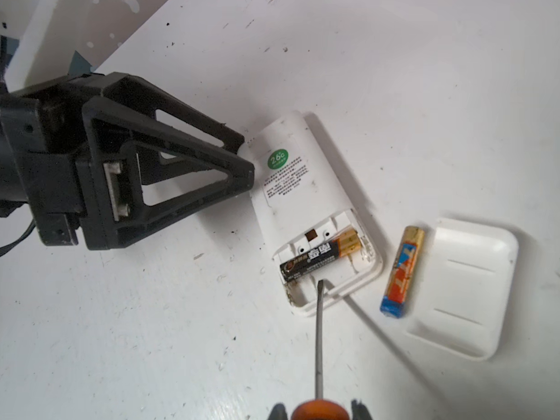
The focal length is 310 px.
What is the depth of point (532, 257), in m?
0.133
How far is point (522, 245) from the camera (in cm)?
13.7
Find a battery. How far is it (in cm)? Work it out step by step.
Pixel: (413, 234)
Endpoints: (389, 315), (415, 226)
Size in the image = sqrt((415 - 389)^2 + (315 - 226)^2) = 93 px
Actual size ≈ 4.2 cm
Depth = focal length * actual size / size in the image = 310 * 4.2 / 93 = 14.0 cm
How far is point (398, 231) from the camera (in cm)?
16.2
